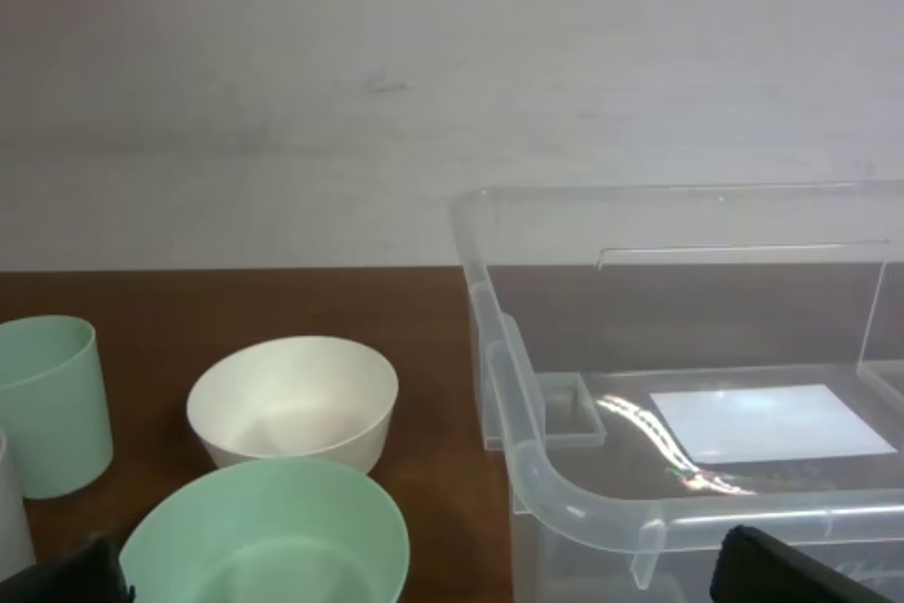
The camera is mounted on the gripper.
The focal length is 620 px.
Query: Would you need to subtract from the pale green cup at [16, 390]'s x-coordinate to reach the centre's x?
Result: no
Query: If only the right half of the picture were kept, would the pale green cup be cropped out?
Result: yes
